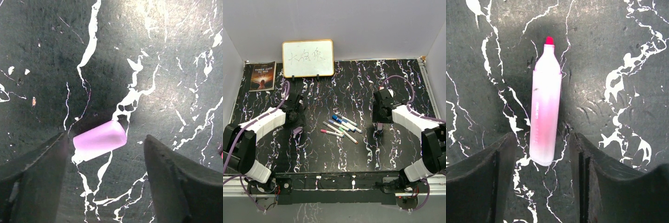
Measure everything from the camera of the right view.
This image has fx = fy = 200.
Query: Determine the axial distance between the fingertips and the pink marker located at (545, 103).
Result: 0.006 m.
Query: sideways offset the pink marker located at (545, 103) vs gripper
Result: Right 0.004 m.
